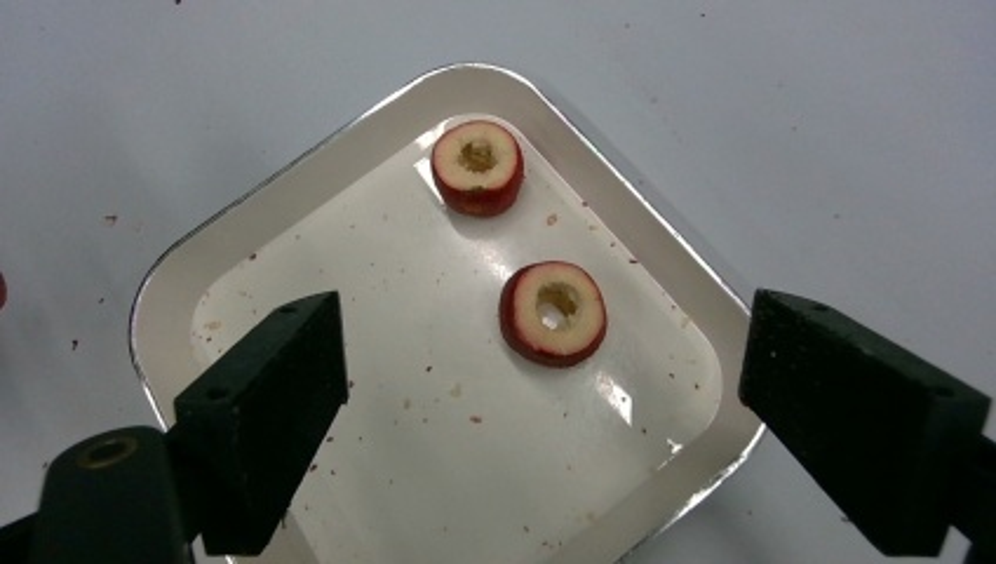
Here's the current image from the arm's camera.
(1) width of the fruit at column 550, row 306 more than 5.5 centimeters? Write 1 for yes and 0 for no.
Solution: 0
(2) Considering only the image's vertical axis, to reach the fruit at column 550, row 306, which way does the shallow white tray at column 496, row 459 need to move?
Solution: Up.
